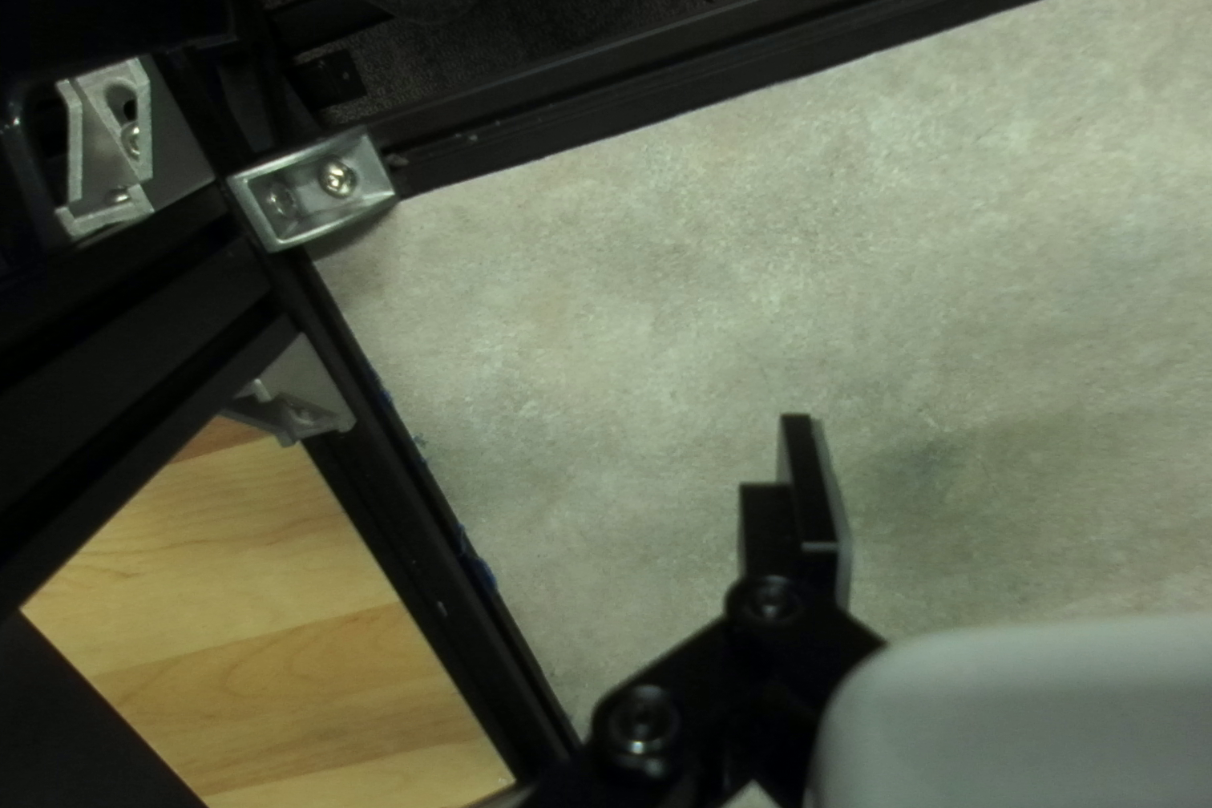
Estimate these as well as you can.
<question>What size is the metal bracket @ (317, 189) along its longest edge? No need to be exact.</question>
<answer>34 mm</answer>
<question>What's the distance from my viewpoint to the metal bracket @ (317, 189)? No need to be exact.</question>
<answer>214 mm</answer>
